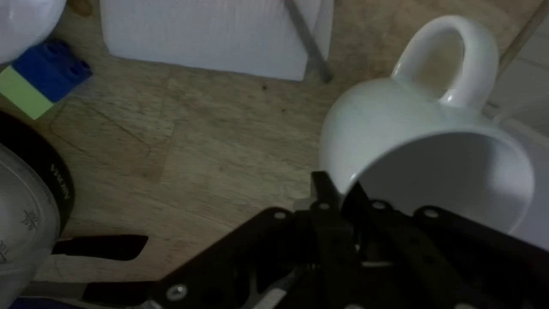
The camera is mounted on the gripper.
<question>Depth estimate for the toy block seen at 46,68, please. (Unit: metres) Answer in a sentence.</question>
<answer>Along the camera's viewing axis, the toy block seen at 46,68 is 0.203 m out.</answer>
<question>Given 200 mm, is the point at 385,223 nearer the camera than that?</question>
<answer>Yes.</answer>
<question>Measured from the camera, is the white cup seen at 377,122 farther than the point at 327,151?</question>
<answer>No.</answer>
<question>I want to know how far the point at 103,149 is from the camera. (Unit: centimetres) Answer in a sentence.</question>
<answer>Along the camera's viewing axis, the point at 103,149 is 26.7 cm out.</answer>
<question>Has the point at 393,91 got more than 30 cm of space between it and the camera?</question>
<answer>No.</answer>
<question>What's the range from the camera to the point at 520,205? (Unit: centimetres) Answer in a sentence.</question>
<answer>The point at 520,205 sits 14.1 cm from the camera.</answer>
